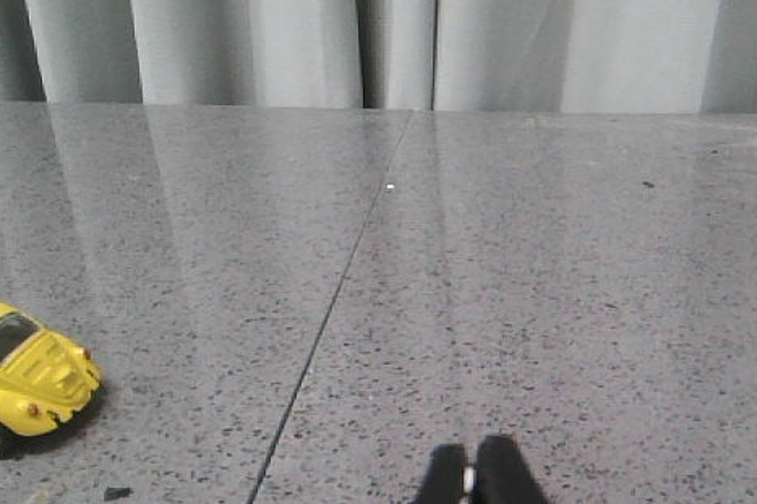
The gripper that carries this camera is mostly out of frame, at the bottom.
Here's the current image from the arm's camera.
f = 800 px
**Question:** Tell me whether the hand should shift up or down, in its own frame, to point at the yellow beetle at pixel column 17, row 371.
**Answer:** Down

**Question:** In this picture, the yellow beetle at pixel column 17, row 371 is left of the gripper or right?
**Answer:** Left

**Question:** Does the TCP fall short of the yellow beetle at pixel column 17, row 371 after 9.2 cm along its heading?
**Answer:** Yes

